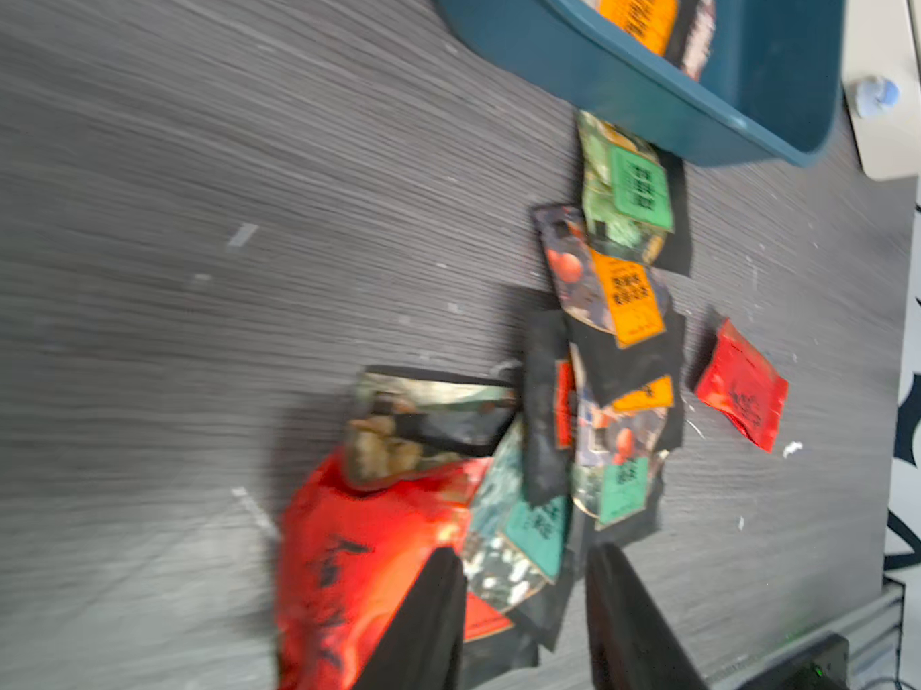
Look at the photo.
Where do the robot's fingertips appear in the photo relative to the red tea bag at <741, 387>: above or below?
below

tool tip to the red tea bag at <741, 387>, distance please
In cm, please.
26.2

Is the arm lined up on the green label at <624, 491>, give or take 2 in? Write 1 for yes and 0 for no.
0

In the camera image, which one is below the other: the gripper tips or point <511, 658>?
point <511, 658>

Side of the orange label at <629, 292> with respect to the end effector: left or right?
right

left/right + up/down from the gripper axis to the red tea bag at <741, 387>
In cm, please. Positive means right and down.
(15.5, 8.8)

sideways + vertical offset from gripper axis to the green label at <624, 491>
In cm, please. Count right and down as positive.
(5.4, 8.0)

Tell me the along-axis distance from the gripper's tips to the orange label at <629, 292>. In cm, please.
14.3

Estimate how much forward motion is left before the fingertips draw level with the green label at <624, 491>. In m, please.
0.098

